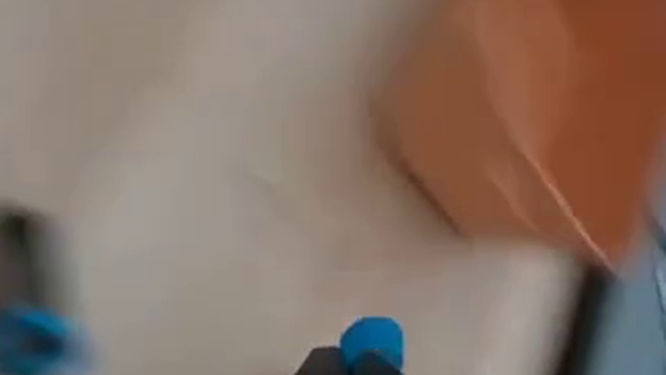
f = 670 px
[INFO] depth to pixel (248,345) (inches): 11.0
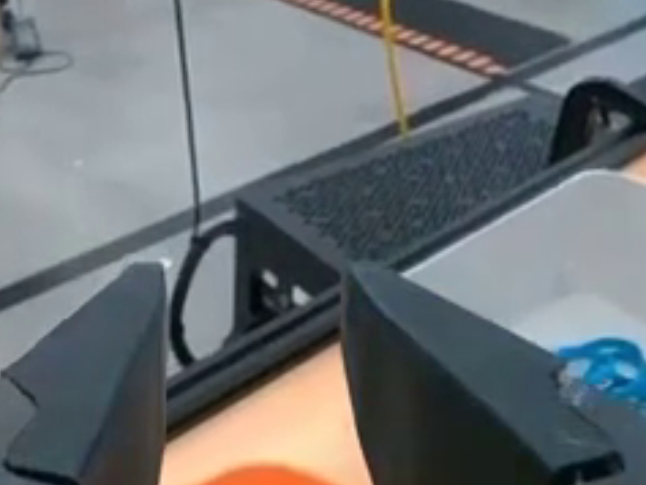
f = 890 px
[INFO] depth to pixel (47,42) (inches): 119.1
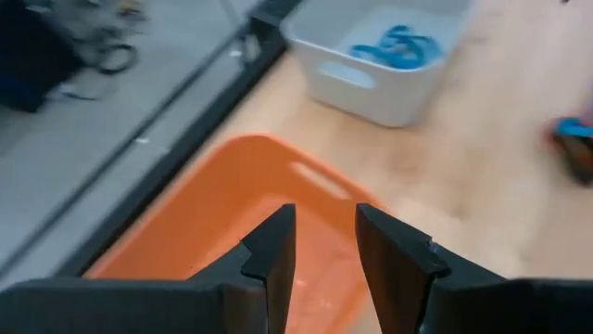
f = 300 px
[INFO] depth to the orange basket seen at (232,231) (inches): 10.5
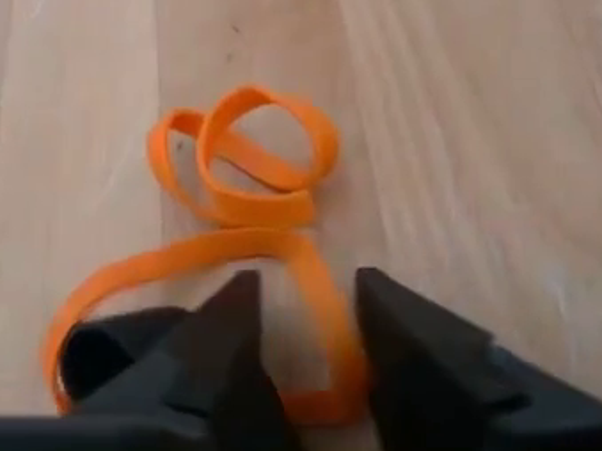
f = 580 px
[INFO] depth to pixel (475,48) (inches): 4.9
